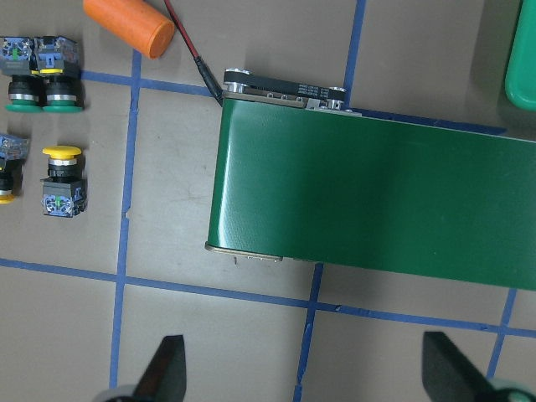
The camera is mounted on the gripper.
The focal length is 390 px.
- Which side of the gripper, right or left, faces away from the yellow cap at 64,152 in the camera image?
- Right
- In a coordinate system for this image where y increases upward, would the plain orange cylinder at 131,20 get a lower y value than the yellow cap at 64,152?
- No
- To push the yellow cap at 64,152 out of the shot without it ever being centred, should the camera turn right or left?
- Right
